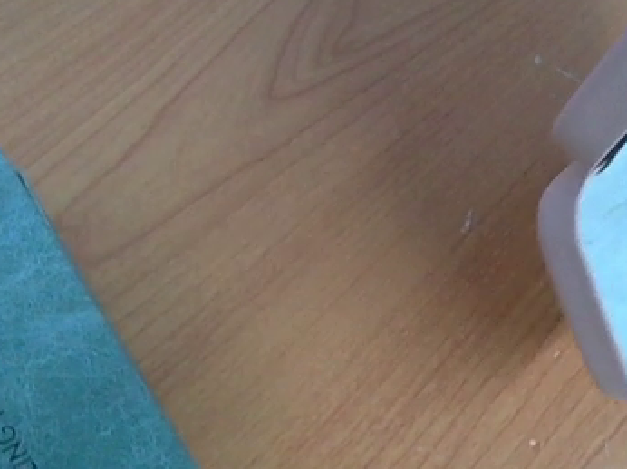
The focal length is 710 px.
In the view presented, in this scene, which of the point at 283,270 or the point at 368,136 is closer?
the point at 283,270

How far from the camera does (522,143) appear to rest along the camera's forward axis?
278mm

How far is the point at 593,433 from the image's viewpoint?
0.743 ft

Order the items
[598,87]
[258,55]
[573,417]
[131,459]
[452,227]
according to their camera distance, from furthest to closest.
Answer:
[258,55], [452,227], [573,417], [131,459], [598,87]

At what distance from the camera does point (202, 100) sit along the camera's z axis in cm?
27.1

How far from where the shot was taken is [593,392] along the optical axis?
233mm

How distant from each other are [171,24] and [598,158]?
183mm

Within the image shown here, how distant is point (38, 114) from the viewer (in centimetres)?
26.0

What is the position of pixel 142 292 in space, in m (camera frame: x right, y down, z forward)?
(-0.054, 0.019, 0.235)

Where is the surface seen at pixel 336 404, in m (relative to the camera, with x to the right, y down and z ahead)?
(0.007, 0.054, 0.224)

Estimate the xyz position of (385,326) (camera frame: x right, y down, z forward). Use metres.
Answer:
(0.024, 0.031, 0.237)

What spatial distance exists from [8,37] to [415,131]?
153 millimetres

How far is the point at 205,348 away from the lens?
0.228 m

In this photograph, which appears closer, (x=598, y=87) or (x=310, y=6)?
(x=598, y=87)

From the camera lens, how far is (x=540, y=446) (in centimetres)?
22.3

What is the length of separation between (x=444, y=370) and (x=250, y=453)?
6.8 cm

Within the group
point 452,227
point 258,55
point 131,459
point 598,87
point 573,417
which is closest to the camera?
point 598,87

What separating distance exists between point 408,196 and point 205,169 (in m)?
0.073

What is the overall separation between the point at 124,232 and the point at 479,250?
0.403 feet

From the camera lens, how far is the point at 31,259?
0.655 ft

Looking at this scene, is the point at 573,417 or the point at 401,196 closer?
the point at 573,417

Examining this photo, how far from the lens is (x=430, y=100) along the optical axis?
0.925 feet

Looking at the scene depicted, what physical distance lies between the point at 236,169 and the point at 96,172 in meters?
0.047
